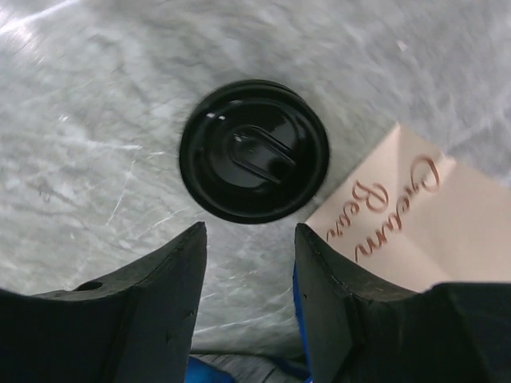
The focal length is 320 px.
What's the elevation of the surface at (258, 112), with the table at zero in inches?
1.1 inches.
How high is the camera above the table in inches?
7.9 inches.
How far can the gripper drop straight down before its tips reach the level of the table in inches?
3.3 inches.
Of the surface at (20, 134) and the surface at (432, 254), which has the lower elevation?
The surface at (20, 134).
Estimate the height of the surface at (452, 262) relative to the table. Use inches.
3.9 inches.
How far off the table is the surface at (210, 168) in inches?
0.8 inches.
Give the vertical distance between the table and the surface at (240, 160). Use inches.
0.7 inches.
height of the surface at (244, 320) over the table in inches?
0.0 inches.
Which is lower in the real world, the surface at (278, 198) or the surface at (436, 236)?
The surface at (278, 198).
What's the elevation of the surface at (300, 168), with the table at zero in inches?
1.2 inches.
